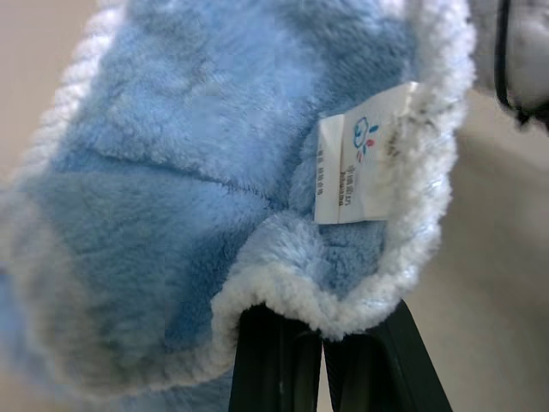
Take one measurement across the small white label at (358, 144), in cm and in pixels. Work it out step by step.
True size ≈ 2.9 cm
Opposite edges: (340, 223), (369, 97)
Apparent size = √((369 − 340)² + (223 − 97)²) = 129 px
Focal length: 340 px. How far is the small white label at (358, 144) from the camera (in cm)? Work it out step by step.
Depth = focal length × true size ÷ apparent size = 340 × 2.9 ÷ 129 = 7.6 cm
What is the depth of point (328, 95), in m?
0.096
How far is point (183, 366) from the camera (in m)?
0.082
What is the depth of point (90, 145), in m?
0.094
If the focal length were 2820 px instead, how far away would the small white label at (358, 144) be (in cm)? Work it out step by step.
Depth = focal length × true size ÷ apparent size = 2820 × 2.9 ÷ 129 = 63.4 cm
